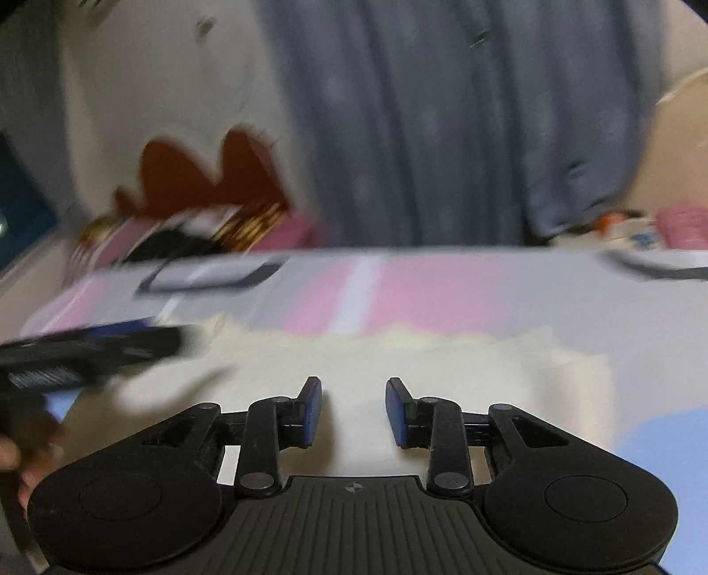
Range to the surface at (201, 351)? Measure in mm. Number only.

246

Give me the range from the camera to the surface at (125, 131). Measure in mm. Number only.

1281

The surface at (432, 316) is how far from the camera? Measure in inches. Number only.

8.6

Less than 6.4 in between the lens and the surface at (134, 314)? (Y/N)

N.

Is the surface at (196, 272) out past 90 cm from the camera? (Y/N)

N.

